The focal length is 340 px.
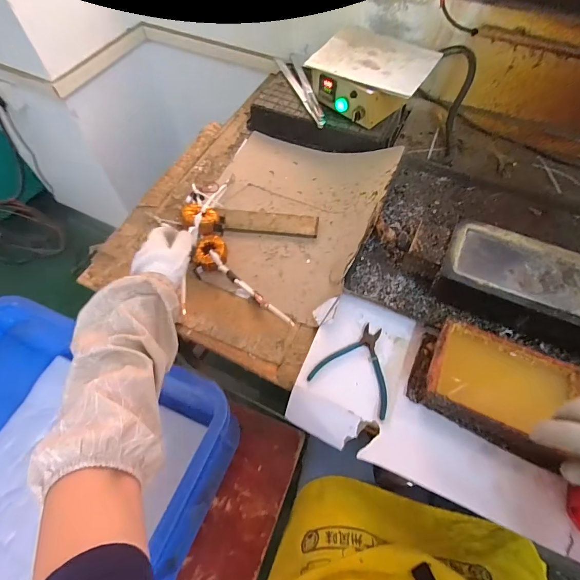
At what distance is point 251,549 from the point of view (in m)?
0.537

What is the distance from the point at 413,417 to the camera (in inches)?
20.26

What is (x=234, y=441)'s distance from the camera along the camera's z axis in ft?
1.972

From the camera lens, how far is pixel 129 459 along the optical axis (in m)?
0.296

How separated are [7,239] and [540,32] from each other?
204.1 cm

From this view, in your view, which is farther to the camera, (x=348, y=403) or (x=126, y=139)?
(x=126, y=139)

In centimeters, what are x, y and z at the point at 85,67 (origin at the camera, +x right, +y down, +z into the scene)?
(-59.6, -65.0, 100.8)

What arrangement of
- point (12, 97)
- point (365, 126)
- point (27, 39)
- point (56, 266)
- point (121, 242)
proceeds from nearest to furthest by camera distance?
point (121, 242) → point (365, 126) → point (27, 39) → point (12, 97) → point (56, 266)

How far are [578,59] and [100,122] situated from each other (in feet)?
4.304

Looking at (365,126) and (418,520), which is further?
(365,126)

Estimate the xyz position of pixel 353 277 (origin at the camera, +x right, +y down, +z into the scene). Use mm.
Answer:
(120, -23, 645)

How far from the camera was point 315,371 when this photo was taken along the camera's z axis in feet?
1.812

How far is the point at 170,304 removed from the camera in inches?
16.35

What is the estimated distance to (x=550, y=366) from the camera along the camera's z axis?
49.5 centimetres

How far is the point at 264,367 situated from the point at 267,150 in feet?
1.829

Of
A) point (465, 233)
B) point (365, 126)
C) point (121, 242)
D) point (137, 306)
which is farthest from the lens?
point (365, 126)

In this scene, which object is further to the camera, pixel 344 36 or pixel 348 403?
pixel 344 36

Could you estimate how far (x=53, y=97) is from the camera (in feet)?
3.252

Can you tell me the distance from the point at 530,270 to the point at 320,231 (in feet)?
1.244

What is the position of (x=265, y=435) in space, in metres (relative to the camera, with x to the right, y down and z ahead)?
(-0.044, 0.262, 0.622)

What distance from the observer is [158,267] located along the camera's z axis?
17.34 inches

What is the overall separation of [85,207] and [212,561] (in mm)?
1370

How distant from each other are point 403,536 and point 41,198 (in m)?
1.820
